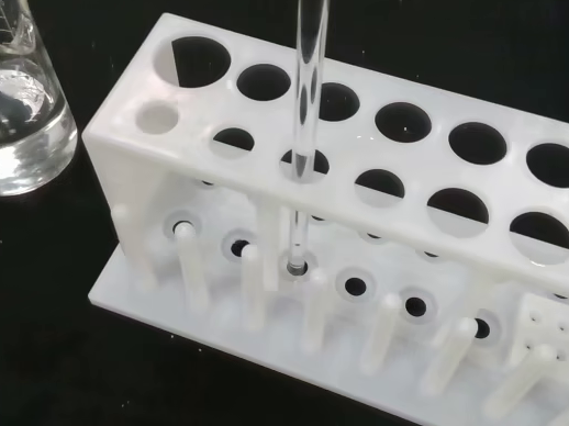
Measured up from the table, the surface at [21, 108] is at 0.051 m.
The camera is 0.286 m above the table.
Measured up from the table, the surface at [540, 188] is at 0.089 m.
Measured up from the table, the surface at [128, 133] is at 0.088 m.
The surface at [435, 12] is 0.000 m above the table.
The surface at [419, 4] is 0.000 m above the table.
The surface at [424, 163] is 0.089 m above the table.
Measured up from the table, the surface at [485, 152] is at 0.080 m.
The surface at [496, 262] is 0.090 m above the table.
